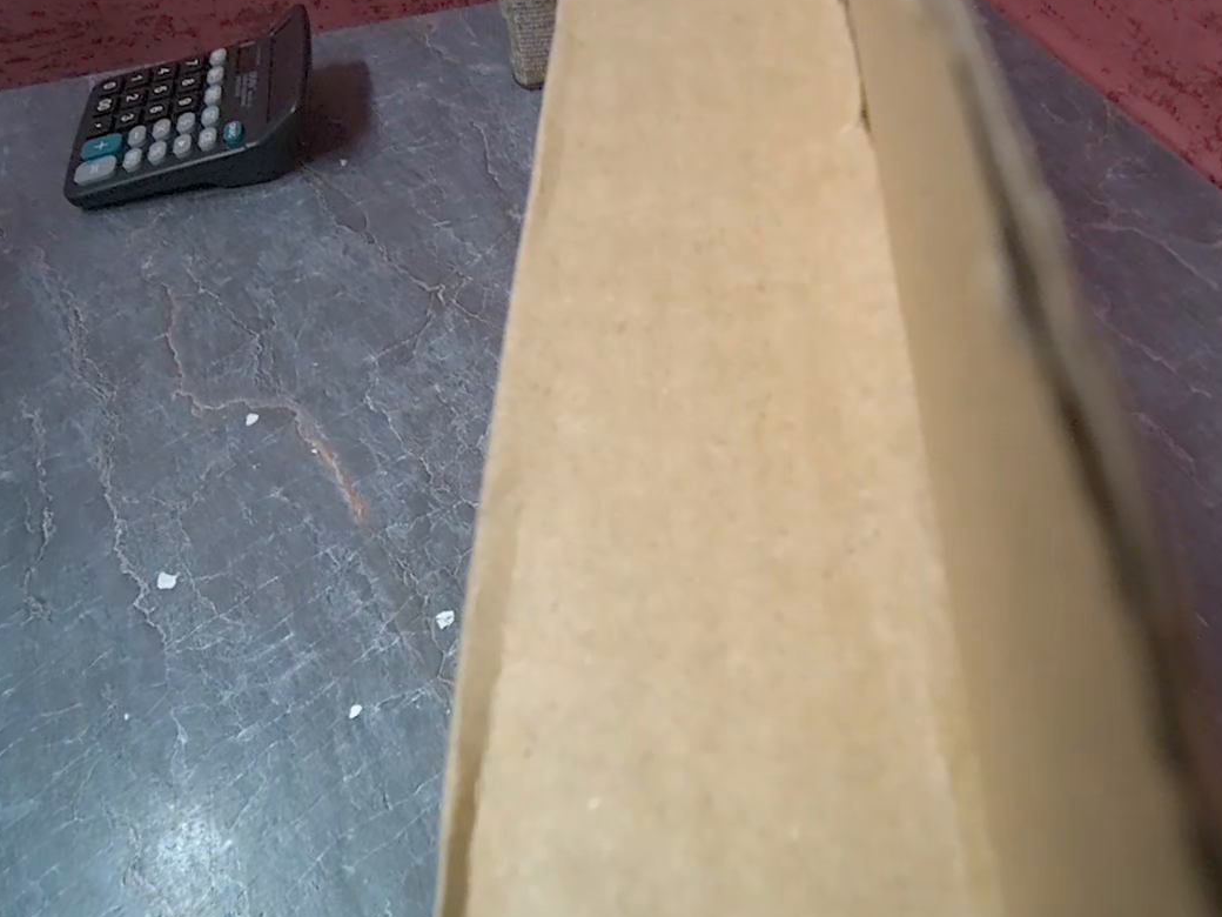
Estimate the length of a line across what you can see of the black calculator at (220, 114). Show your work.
Real span ≈ 14.3 cm
Edges: (66, 171), (306, 84)
Span in the image = sqrt((306 - 66)^2 + (171 - 84)^2) = 255 px
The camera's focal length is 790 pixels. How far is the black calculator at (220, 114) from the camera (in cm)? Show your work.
Depth = focal length * real span / span in the image = 790 * 14.3 / 255 = 44.3 cm
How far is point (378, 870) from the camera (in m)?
0.263
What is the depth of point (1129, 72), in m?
0.557
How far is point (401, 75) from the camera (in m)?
0.541
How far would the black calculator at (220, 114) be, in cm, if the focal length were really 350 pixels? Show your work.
Depth = focal length * real span / span in the image = 350 * 14.3 / 255 = 19.6 cm
